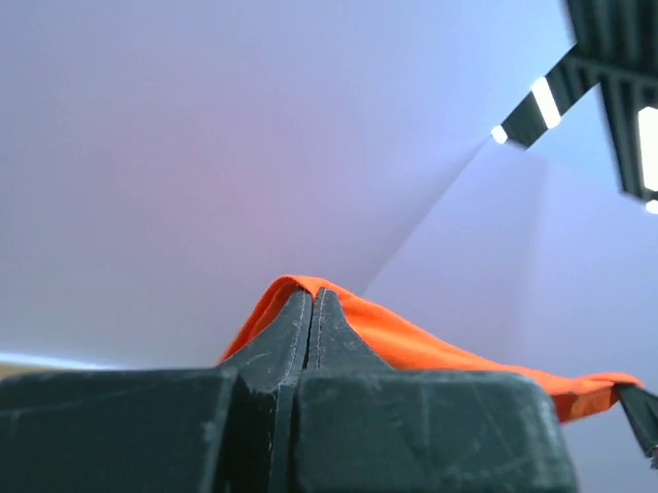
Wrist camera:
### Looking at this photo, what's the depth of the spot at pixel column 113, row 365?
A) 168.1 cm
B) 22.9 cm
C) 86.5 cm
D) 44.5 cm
C) 86.5 cm

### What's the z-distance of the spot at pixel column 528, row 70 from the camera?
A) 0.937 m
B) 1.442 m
A) 0.937 m

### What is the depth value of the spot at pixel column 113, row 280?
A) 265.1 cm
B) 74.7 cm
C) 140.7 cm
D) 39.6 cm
B) 74.7 cm

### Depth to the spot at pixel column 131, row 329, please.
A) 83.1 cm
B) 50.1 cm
A) 83.1 cm

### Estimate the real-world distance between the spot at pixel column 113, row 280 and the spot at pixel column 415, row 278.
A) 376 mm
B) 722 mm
B) 722 mm

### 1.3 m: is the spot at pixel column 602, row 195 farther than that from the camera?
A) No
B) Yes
A) No

